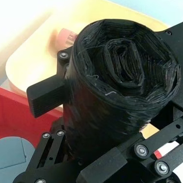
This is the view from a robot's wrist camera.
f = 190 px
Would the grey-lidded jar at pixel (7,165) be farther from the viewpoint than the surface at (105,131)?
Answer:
Yes.
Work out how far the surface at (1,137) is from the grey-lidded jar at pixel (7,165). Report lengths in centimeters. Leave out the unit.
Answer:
11.0
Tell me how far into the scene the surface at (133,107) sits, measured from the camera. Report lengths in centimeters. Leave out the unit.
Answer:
6.4
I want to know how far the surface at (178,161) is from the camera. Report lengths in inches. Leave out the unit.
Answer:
3.0
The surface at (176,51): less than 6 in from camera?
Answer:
Yes.
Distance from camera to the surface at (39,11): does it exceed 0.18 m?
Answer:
Yes.
